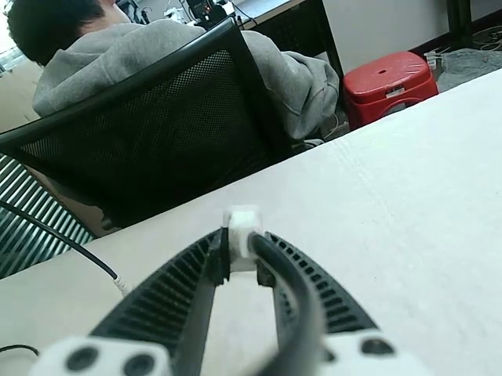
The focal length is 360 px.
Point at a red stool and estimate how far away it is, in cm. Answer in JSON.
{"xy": [388, 78], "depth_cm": 89.6}
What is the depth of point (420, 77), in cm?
84.9
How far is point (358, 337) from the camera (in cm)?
7.9
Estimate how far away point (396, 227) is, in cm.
32.2
